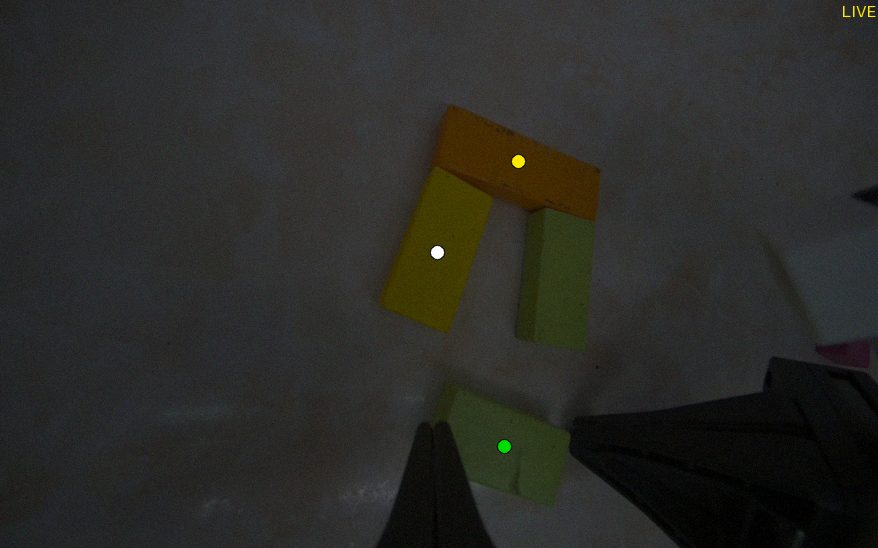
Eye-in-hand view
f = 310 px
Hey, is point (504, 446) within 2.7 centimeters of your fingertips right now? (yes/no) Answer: No
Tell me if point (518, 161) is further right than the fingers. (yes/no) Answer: Yes
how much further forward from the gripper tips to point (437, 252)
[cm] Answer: Around 5.3 centimeters
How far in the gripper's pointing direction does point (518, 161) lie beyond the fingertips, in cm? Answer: Around 8.7 centimeters
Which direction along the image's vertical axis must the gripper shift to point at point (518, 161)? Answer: Up
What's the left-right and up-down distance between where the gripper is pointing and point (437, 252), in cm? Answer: 0.1 centimeters right and 3.6 centimeters up
